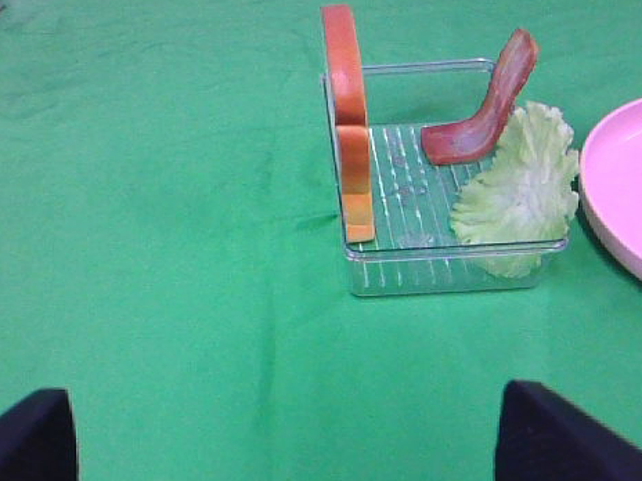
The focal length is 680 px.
gripper-frame offset to the slice at x=347, y=118:
Right: 0.042 metres / up: 0.005 metres / forward: 0.299 metres.
